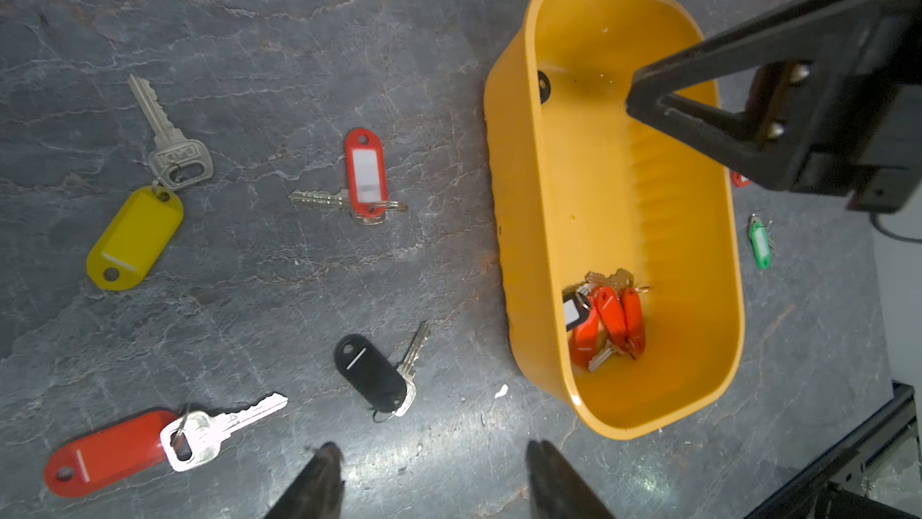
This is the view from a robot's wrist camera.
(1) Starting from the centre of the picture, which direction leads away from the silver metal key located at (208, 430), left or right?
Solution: right
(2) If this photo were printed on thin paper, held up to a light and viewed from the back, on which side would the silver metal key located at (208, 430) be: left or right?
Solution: right
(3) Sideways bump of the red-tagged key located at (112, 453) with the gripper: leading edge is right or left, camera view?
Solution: left
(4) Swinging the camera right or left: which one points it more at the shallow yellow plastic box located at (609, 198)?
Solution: right
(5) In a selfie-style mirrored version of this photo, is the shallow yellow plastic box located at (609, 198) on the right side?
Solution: no
